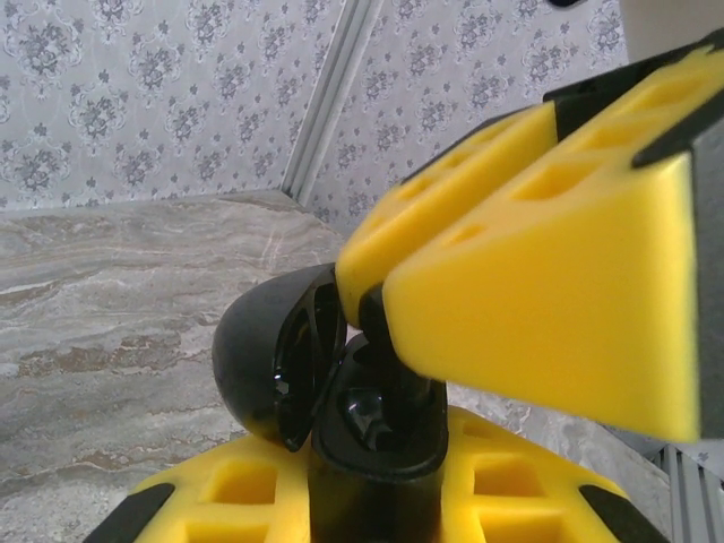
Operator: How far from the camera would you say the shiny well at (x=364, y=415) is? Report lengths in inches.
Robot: 2.7 inches
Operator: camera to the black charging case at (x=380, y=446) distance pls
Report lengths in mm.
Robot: 64 millimeters
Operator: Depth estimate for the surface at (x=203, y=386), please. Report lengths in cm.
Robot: 37.9 centimeters
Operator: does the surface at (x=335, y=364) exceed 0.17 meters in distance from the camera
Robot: nope
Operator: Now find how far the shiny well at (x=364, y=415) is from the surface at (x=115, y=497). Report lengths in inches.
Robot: 11.5 inches
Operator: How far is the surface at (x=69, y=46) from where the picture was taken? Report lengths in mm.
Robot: 441 millimeters
